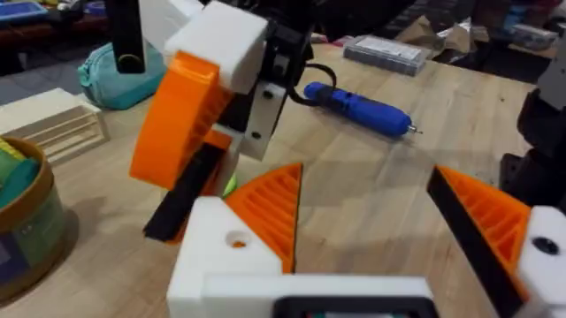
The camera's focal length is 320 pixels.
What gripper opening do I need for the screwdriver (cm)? The width of the screwdriver is 4.5 cm.
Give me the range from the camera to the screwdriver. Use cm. From the viewpoint of this photo, the screwdriver is 53.6 cm away.
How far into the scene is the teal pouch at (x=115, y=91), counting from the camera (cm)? The teal pouch at (x=115, y=91) has a depth from the camera of 54.0 cm.
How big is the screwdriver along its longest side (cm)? End to end, the screwdriver spans about 21.9 cm.
